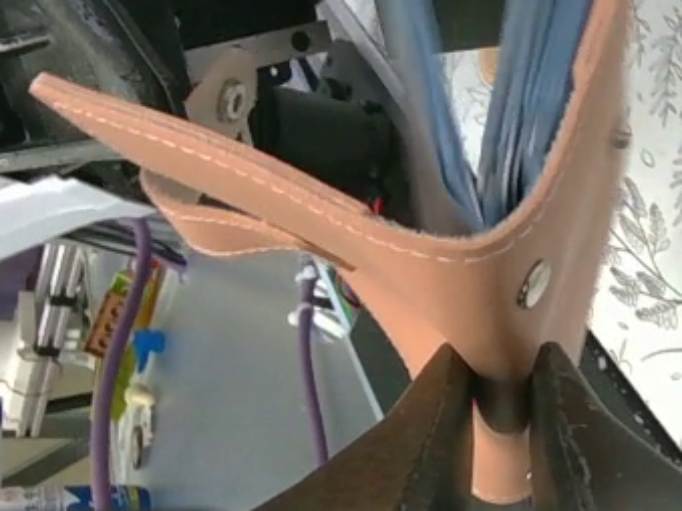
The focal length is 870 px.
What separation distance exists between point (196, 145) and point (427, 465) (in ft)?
0.17

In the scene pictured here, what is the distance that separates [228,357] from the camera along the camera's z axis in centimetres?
65.6

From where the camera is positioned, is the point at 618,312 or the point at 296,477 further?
the point at 296,477

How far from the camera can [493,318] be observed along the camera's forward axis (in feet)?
0.39

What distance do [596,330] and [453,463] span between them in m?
0.21

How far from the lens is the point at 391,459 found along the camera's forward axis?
93 millimetres

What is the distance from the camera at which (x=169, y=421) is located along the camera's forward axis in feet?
2.53

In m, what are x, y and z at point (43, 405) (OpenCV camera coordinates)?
(-0.434, 0.224, 1.401)

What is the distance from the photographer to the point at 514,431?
14.4cm

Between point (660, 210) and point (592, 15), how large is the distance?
0.570 ft

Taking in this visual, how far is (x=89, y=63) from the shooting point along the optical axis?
0.17m

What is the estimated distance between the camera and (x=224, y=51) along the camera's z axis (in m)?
0.25

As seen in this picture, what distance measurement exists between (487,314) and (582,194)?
0.071 ft

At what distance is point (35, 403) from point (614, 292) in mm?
1237

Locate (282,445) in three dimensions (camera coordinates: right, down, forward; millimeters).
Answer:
(-33, 114, 539)

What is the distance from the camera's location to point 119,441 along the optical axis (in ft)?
3.00

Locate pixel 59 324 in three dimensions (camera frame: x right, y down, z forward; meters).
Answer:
(-0.389, 0.099, 1.327)

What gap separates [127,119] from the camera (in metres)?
0.12

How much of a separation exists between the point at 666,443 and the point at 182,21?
0.625 feet
